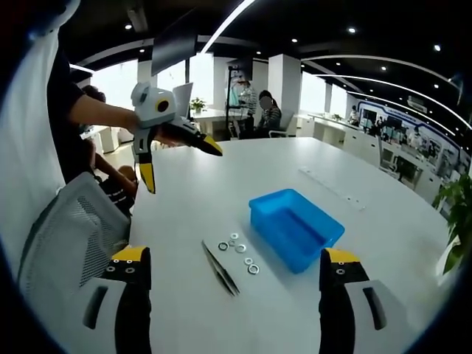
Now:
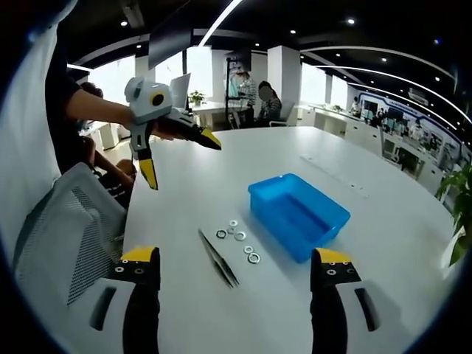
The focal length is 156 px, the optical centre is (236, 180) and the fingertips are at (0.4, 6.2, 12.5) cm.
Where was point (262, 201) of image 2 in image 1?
[262, 215]
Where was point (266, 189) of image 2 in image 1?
[266, 204]
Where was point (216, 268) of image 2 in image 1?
[218, 278]
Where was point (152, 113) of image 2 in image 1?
[156, 118]
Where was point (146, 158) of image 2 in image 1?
[146, 162]
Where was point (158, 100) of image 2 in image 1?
[163, 106]
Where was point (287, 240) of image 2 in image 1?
[285, 252]
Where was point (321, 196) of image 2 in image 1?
[318, 211]
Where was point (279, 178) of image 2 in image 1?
[279, 193]
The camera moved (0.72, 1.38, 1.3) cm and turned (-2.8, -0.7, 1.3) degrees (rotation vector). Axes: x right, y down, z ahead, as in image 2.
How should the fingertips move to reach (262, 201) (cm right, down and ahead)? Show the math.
In image 1: (262, 215)
Lens distortion: small
With the camera's turn undone = (262, 215) rotated by (2.8, 0.7, -1.3) degrees = (264, 207)
Parallax in y = 207 − 201 = 6 px, too small to triangulate
Estimated depth ≈ 25.5 cm
Right of the camera ≈ 4.3 cm
Down from the camera ≈ 3.6 cm
Offset = (right, down, depth) − fingertips = (4.3, 3.6, 25.5) − (0.4, 6.2, 12.5) = (3.9, -2.6, 13.0) cm
Between the fingers? no
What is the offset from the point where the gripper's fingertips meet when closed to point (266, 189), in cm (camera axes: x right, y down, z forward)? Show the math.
In image 1: (266, 204)
Lens distortion: small
With the camera's turn undone = (266, 204) rotated by (2.8, 0.7, -1.3) degrees = (268, 196)
Parallax in y = 196 − 189 = 7 px, too small to triangulate
Estimated depth ≈ 31.1 cm
Right of the camera ≈ 6.0 cm
Down from the camera ≈ 2.0 cm
Offset = (right, down, depth) − fingertips = (6.0, 2.0, 31.1) − (0.4, 6.2, 12.5) = (5.6, -4.2, 18.6) cm
Between the fingers? no
